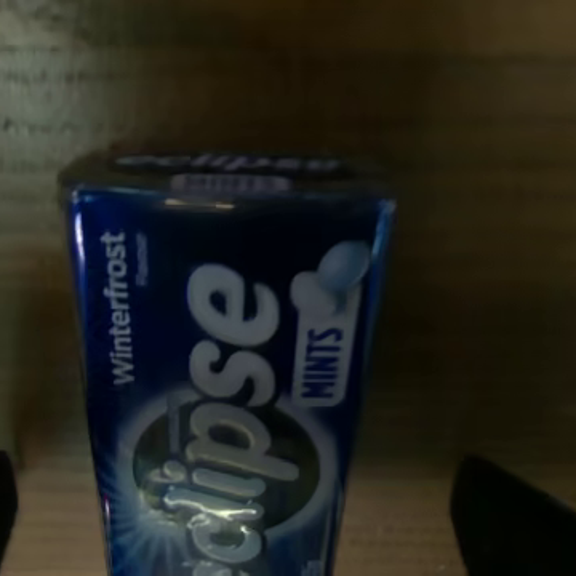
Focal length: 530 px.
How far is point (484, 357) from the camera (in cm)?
9.5
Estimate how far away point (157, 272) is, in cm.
6.2
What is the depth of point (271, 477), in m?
0.08
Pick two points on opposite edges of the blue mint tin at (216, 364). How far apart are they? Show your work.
Real span ≈ 3.7 cm
Edge pixels: (85, 364), (365, 364)
Span in pixels = 365 − 85 = 280 px
